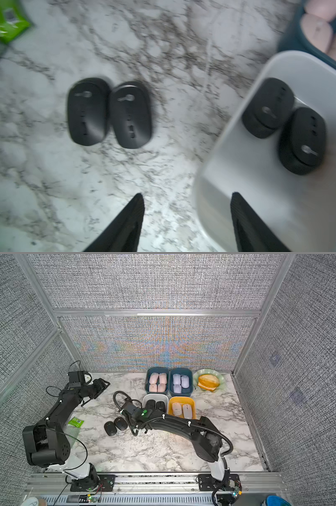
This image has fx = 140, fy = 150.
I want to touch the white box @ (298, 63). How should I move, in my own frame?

right: 0.148 meters, then up: 0.069 meters, then forward: 0.146 meters

